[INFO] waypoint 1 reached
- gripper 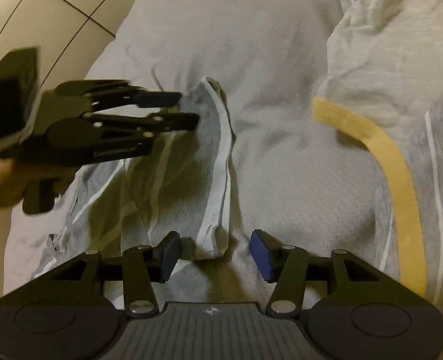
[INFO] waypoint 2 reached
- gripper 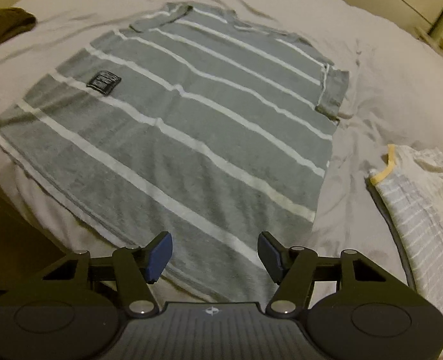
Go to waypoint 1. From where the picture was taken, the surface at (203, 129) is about 21.5 centimetres away.
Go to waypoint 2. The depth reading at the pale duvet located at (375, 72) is 45.5 centimetres.
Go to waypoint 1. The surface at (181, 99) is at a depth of 25.0 centimetres.
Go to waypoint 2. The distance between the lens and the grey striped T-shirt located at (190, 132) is 28.5 centimetres.
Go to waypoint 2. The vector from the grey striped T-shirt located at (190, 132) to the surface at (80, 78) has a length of 19.8 centimetres.
